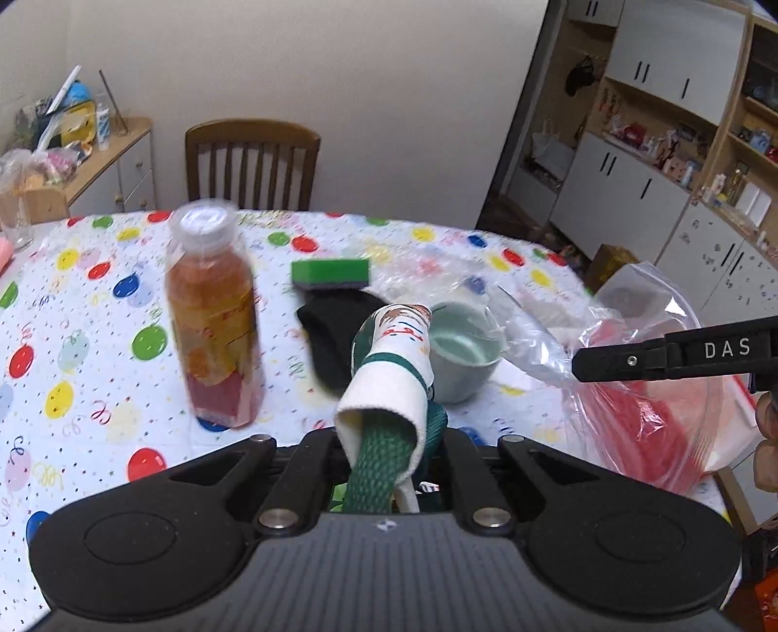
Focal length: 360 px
If a push sent the green sponge sliding away from the tea bottle located at (214, 321), which direction would it head from the camera's viewpoint, left or right?

Right.

Making a collage where they overlap and the real depth order is kept, which of the green sponge or the rolled Christmas-print sock located at (389, 370) goes in front?

The rolled Christmas-print sock.

In a depth map from this camera where larger values mean farther, would the tea bottle located at (214, 321) have a larger value than the rolled Christmas-print sock located at (389, 370)?

Yes.

If the robot finishes with the green sponge and moves on to the tea bottle located at (214, 321), is its sideways motion in the image to the right or left?

Left.

